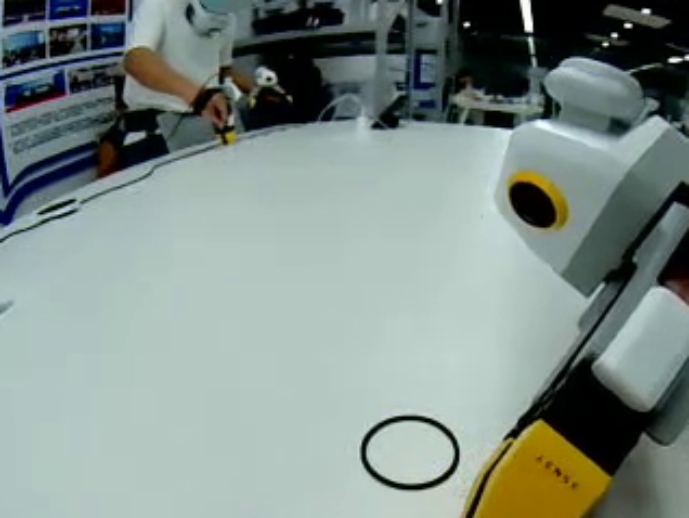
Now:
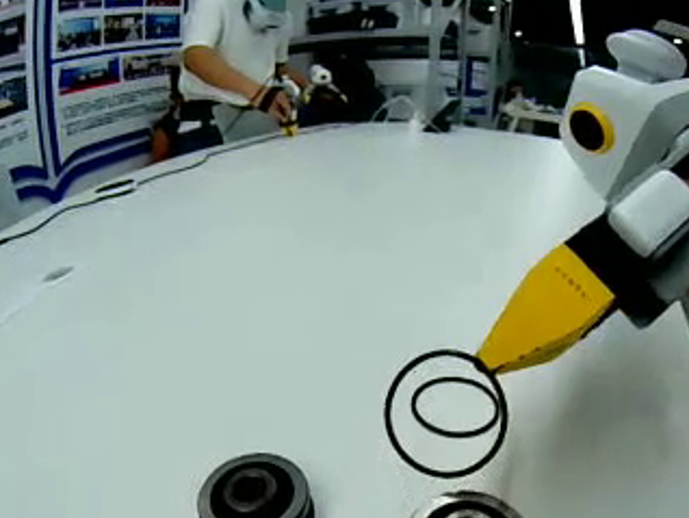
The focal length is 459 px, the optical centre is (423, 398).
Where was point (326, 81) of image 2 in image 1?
[271, 82]
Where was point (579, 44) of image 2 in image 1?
[528, 32]
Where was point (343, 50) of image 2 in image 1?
[290, 51]
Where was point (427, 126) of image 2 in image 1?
[375, 123]
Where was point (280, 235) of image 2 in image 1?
[220, 255]
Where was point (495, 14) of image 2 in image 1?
[442, 6]
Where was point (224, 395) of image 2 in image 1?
[160, 454]
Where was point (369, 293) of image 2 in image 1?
[312, 319]
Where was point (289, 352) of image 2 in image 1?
[227, 397]
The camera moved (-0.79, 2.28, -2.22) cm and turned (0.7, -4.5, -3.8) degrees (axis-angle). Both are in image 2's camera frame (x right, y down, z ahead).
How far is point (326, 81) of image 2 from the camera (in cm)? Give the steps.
Match in image 1: (271, 82)
Lens distortion: too large to triangulate
Depth ≈ 131.8 cm
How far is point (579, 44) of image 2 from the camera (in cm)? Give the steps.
Match in image 1: (528, 32)
Lens distortion: too large to triangulate
Depth ≈ 390.6 cm
